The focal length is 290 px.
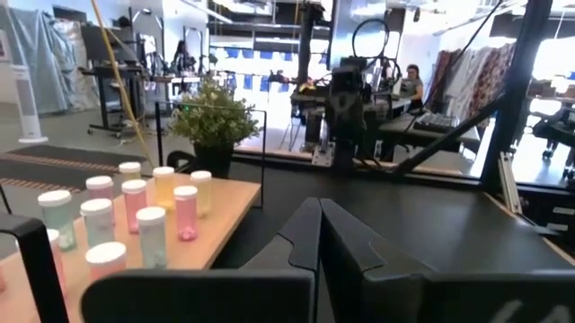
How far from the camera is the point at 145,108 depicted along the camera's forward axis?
4.16m

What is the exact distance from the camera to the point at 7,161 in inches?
105.33

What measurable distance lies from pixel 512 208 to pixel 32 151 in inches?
153.87

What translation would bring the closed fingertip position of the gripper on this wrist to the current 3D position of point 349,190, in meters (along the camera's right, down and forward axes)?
(0.118, 0.039, 0.524)

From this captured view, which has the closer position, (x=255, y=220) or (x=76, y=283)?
(x=76, y=283)

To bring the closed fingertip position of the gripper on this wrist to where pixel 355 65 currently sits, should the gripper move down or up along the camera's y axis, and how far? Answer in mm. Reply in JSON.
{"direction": "up", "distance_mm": 230}

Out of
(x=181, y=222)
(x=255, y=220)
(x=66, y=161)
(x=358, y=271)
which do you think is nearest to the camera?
(x=358, y=271)

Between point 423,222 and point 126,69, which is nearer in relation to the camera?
point 423,222

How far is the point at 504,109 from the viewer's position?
0.68 m

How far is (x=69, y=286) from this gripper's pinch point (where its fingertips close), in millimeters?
258

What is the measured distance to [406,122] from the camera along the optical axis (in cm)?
133.3

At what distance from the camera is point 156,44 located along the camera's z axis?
12.988 feet

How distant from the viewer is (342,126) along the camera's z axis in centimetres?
72.9

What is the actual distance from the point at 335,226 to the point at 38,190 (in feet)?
9.29

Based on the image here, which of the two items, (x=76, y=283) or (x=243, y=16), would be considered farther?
(x=243, y=16)

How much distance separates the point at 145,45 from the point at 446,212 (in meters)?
4.32

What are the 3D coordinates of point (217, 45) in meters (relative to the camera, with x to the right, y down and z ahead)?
(-0.997, -1.646, 4.009)

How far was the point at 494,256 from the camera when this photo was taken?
1.421 ft

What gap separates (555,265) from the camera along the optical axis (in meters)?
0.42

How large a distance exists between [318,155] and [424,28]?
396.8cm

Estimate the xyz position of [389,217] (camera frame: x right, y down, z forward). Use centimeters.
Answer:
(18.0, 9.7, 52.7)

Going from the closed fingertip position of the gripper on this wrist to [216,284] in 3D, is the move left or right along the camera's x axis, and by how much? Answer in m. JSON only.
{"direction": "left", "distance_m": 0.019}

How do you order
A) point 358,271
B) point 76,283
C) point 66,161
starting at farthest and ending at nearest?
point 66,161, point 76,283, point 358,271

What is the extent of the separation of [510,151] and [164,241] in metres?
0.78

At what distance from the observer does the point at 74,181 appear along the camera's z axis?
7.770 ft

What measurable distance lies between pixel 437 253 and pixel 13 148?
159.35 inches

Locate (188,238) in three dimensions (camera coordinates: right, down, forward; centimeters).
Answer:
(-11.7, 8.5, 33.4)
